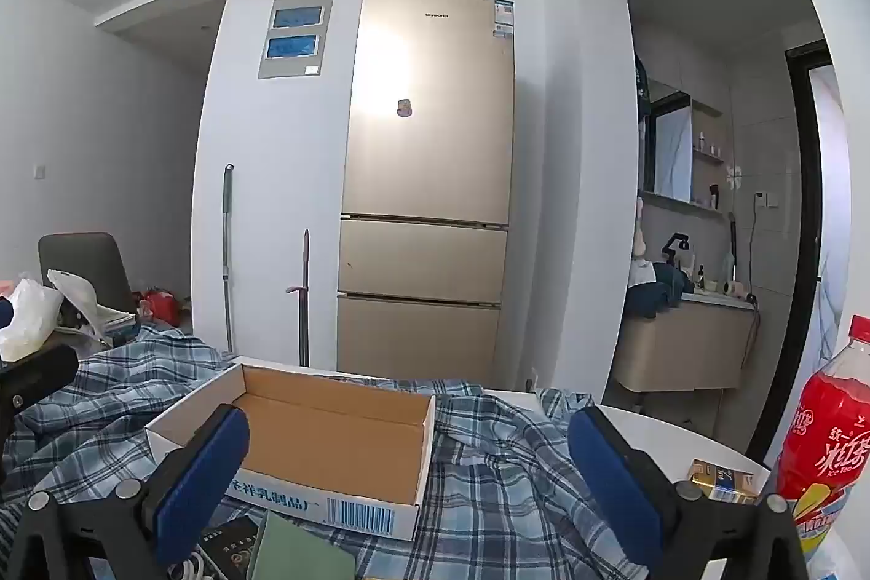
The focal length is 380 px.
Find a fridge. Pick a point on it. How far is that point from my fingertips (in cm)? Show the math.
Where the fingertips would meet: at (409, 402), depth ≈ 12.9 cm
Fridge: at (430, 147), depth ≈ 108.4 cm
Ahead = object depth - fingertip depth = 108.4 - 12.9 = 95.5 cm
Right of the fingertips ≈ 7.2 cm
Down from the fingertips ≈ -49.4 cm
Total distance = sqrt(ahead^2 + right^2 + down^2) = sqrt(95.5^2 + 7.2^2 + (-49.4)^2) = 107.8 cm
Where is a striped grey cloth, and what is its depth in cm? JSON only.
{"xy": [511, 529], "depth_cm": 24.7}
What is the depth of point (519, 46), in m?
1.44
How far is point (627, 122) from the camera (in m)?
1.08
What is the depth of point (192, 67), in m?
2.77
